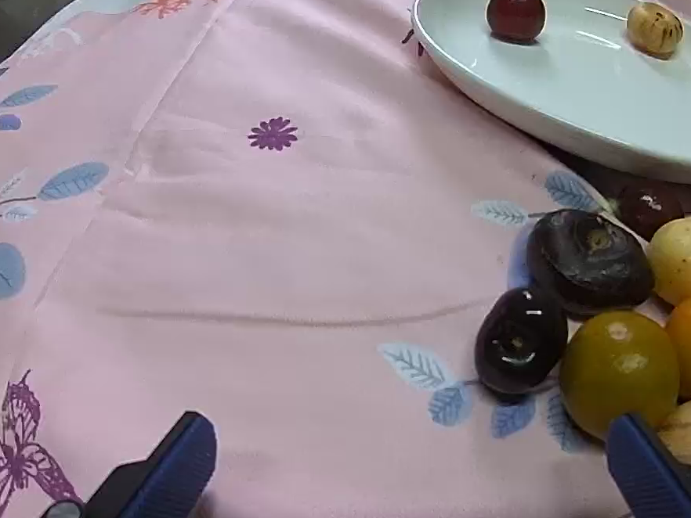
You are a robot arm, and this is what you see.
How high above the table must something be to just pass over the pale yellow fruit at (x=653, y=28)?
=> 0.039 meters
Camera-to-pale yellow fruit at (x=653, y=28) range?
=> 0.294 meters
